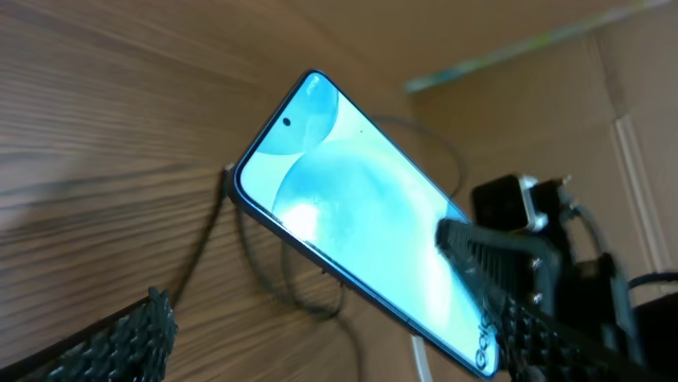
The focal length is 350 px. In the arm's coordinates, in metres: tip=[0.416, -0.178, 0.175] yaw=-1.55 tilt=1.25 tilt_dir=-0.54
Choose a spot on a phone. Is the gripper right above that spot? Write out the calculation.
Phone: at (328, 185)
Going straight down, the gripper lands at: (39, 335)
Gap right in the image ~ 0.017 m
Gap up in the image ~ 0.053 m
Image right, in the arm's axes = (cos(yaw), sin(yaw)) = (cos(-1.55), sin(-1.55)) = (0.021, -1.000)
Image up, in the arm's axes = (-sin(yaw), cos(yaw)) = (1.000, 0.021)
Move = gap right * image right + gap up * image up = 0.017 * (0.021, -1.000) + 0.053 * (1.000, 0.021) = (0.053, -0.016) m
Goal = tip + move = (0.416, -0.178) + (0.053, -0.016) = (0.469, -0.194) m
Length of the move = sqrt(0.053**2 + (-0.016)**2) = 0.055 m
Lined up (within 0.02 m)? 0.055 >= 0.02, so no
